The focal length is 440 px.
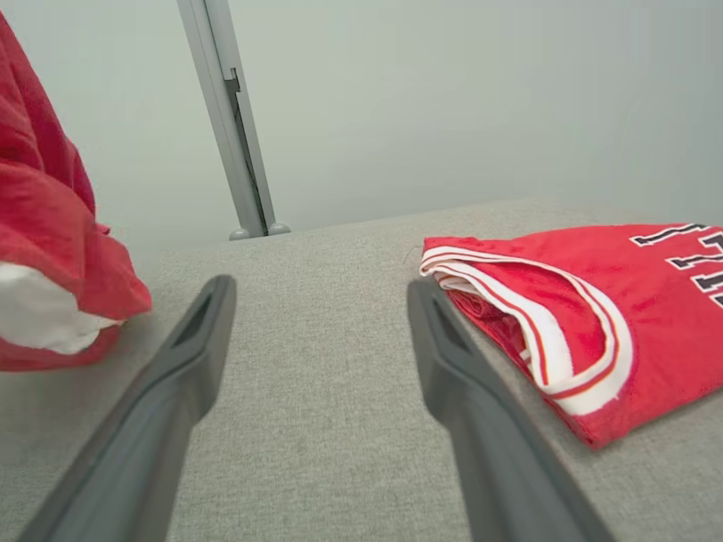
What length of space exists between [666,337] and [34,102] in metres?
0.35

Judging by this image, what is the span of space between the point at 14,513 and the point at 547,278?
13.03 inches

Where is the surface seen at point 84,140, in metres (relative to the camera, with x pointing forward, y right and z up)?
(0.647, -0.439, 0.208)

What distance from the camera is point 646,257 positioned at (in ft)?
0.98

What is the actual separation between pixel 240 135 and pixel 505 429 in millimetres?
695

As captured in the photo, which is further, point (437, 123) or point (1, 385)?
point (437, 123)

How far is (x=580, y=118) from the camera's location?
2.267ft

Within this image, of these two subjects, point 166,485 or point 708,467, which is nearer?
point 166,485

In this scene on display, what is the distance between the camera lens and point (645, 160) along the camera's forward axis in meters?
0.73

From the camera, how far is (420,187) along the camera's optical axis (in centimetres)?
73.5

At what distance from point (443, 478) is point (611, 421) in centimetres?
8.1

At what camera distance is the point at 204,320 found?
8.8cm

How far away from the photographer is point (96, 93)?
61.4 centimetres

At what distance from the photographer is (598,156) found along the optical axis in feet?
2.38

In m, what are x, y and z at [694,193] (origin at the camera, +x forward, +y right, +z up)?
(0.769, 0.565, 0.132)

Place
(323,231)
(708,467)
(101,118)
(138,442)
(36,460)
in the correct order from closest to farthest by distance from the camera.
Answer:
(138,442) → (708,467) → (36,460) → (323,231) → (101,118)

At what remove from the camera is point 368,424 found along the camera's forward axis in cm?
23.4

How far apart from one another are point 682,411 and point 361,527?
0.565 ft

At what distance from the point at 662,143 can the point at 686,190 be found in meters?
0.11

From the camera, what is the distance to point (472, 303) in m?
0.30

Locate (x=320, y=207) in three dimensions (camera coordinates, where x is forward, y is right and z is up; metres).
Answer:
(0.744, -0.071, 0.110)

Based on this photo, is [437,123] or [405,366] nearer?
[405,366]

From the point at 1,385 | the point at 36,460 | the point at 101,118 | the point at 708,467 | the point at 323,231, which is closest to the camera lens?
the point at 708,467
